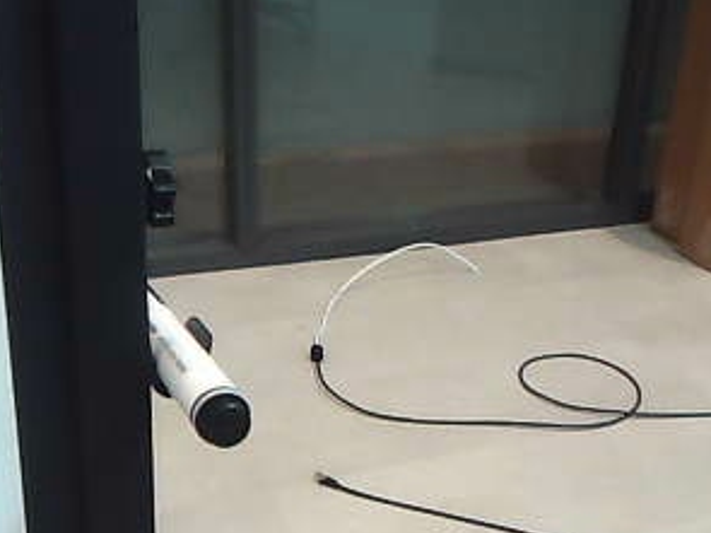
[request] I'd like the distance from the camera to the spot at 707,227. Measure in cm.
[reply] Roughly 271.9 cm.
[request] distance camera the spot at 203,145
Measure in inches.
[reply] It's 96.7 in away.
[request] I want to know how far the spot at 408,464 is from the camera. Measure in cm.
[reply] 182.6 cm or so.
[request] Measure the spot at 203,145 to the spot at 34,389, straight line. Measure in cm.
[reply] About 217.7 cm apart.
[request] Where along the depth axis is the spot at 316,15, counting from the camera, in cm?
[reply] About 245.3 cm.
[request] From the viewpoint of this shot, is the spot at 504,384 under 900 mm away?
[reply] no
